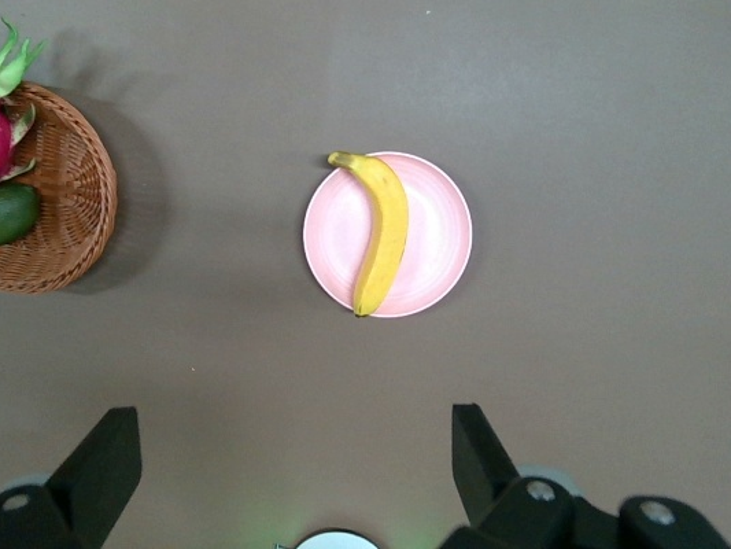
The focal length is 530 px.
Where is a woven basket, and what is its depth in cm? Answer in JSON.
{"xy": [73, 177], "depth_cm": 63.1}
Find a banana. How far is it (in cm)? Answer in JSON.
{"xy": [387, 195], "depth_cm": 59.1}
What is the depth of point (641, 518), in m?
0.094
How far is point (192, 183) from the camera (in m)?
0.647
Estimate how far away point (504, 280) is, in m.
0.640
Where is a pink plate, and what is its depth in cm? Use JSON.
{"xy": [338, 213], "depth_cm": 62.8}
